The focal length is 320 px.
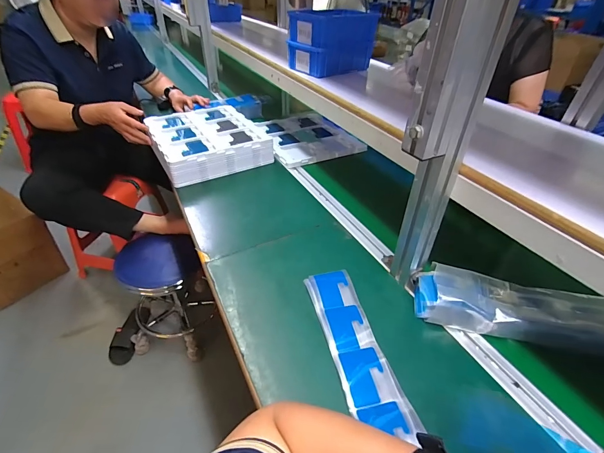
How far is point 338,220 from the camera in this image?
2.276 ft

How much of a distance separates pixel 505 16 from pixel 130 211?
127.7 centimetres

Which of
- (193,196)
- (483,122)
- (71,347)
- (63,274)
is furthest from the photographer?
(63,274)

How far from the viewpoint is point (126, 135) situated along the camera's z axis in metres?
0.884

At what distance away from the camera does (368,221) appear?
71.2 centimetres

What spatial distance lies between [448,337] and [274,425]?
0.312 metres

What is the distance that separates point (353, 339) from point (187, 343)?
876mm

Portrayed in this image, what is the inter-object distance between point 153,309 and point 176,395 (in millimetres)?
366

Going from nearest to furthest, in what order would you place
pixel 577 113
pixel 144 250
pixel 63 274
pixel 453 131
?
1. pixel 453 131
2. pixel 577 113
3. pixel 144 250
4. pixel 63 274

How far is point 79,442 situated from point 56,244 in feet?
2.589

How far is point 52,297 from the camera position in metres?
1.353

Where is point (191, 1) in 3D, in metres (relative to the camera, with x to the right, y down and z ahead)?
(-0.395, -0.800, 1.129)

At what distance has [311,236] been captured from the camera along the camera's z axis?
2.158 feet

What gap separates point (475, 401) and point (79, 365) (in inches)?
51.68

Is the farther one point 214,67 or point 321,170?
point 214,67

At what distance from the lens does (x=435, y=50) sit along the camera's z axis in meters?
0.333

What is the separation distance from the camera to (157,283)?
103.1 cm

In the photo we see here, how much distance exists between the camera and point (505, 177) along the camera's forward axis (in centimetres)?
62.9

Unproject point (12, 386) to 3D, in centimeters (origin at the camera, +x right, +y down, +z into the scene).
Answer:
(-99.9, 55.0, 109.1)

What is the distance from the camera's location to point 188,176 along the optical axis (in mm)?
771

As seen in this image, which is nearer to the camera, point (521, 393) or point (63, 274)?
point (521, 393)

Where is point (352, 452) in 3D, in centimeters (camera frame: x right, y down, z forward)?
(4.2, 18.8, 26.3)
